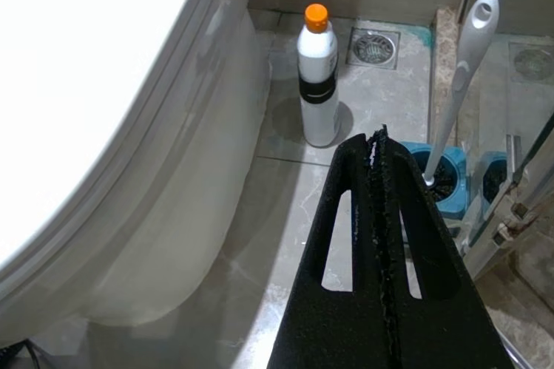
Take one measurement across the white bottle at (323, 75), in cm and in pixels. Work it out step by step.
Actual size ≈ 5.5 cm
Edge pixels: (298, 76), (337, 75)
Size in pixels = √((337 - 298)² + (76 - 75)²) = 39 px
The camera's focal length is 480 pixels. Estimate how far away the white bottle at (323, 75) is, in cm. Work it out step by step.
Depth = focal length · actual size / size in pixels = 480 · 5.5 / 39 = 67.7 cm
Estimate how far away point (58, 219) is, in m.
0.31
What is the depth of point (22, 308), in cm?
33.0
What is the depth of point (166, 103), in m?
0.40
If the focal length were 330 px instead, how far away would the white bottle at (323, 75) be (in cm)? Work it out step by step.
Depth = focal length · actual size / size in pixels = 330 · 5.5 / 39 = 46.5 cm
